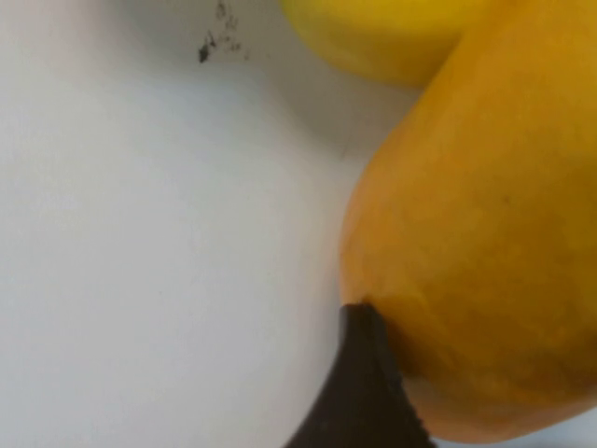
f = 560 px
Camera-to-pixel (34, 390) range, in cm? Roughly is fine. -> Somewhere near 19 centimeters.
Measure pixel (376, 65) to pixel (274, 294), straight line. Answer in cm. Roughly is fine. -> It's about 7 centimeters.
Tell me the distance between the camera and pixel (91, 420). Answer in cm. Roughly is fine. -> Approximately 19 centimeters.
Which has more distance from the camera: pixel (163, 335) or pixel (376, 65)? -> That's pixel (163, 335).
